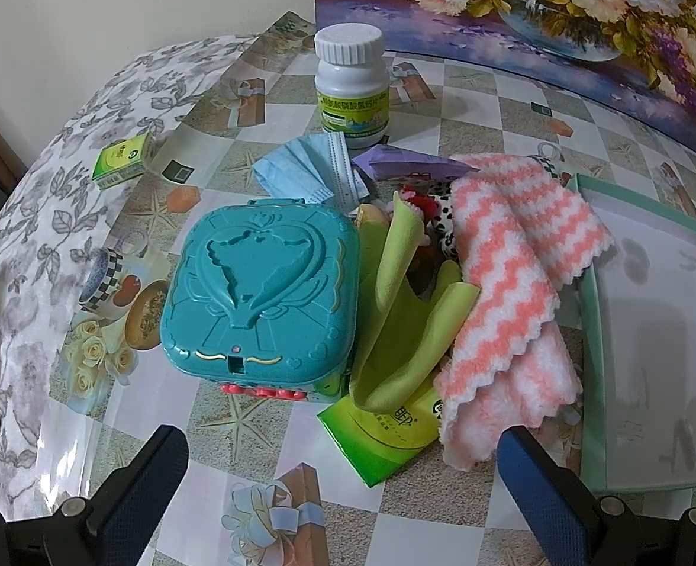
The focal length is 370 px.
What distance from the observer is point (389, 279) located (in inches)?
5.86

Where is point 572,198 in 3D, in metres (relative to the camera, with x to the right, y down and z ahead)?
(0.162, -0.066, 0.222)

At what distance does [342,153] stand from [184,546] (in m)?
0.294

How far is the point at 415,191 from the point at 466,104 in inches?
7.66

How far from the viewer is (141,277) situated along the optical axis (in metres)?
0.238

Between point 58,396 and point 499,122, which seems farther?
point 499,122

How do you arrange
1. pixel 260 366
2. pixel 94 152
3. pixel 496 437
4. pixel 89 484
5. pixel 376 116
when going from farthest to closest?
pixel 94 152
pixel 376 116
pixel 89 484
pixel 496 437
pixel 260 366

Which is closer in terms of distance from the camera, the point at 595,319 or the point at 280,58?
the point at 595,319

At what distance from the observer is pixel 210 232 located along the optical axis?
0.498 ft

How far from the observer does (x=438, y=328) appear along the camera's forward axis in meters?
0.168

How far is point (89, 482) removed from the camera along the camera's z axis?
0.554ft

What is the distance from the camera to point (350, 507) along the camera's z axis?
0.168 m

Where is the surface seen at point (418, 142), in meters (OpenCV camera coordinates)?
(0.062, -0.126, 0.303)

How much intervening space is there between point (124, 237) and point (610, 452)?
380mm

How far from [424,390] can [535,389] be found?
5.6cm

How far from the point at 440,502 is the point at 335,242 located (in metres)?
0.147

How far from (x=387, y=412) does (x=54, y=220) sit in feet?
1.281

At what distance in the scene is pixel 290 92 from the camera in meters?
0.355

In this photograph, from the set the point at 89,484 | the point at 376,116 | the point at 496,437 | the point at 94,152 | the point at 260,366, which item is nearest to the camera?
the point at 260,366

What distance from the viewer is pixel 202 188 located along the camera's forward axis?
0.282 m

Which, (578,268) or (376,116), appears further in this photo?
(376,116)

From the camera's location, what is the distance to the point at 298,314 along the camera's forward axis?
0.132 m

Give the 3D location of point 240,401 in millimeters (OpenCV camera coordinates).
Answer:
(-64, 70, 201)
